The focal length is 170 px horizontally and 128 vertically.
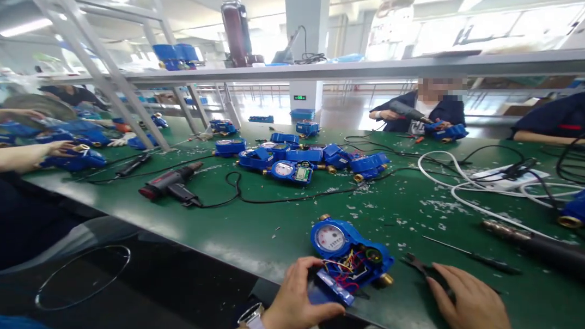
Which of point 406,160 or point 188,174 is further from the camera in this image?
point 406,160

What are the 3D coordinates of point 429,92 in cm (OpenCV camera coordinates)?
(78.2, -54.4, 96.4)

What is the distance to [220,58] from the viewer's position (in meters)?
0.548

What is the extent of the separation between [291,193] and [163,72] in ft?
2.599

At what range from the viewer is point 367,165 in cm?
61.7

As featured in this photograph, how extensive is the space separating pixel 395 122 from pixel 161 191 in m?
1.373

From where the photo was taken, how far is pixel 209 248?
41.7 centimetres

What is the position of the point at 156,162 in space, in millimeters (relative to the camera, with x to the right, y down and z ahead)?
(-674, -15, 837)

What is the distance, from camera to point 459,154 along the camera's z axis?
0.826 m

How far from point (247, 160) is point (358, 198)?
44.4cm

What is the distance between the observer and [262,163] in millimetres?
645

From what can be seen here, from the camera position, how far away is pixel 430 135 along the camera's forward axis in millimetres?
1009

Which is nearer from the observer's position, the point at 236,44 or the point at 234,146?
the point at 236,44

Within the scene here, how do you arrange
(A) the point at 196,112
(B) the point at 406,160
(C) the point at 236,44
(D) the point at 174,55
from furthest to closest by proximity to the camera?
(A) the point at 196,112, (B) the point at 406,160, (D) the point at 174,55, (C) the point at 236,44

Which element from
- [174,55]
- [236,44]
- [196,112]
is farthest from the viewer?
[196,112]

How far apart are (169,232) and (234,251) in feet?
0.648

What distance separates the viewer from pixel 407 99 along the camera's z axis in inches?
43.38

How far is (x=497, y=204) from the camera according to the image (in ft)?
1.740

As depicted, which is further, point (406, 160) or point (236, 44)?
point (406, 160)

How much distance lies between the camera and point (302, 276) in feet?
0.956

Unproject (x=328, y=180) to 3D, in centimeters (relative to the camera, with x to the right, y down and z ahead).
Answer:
(13.5, 8.1, 64.5)

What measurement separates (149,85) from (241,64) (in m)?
0.632

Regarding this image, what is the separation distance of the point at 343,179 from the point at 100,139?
142.5 centimetres
